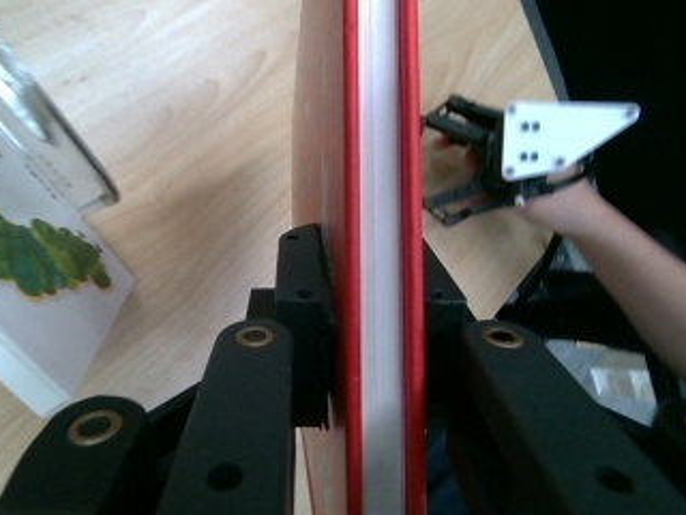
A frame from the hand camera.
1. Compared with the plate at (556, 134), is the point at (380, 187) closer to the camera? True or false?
true
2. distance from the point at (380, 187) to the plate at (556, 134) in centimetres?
31.9 cm
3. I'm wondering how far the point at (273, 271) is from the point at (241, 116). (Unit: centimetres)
12.2 cm
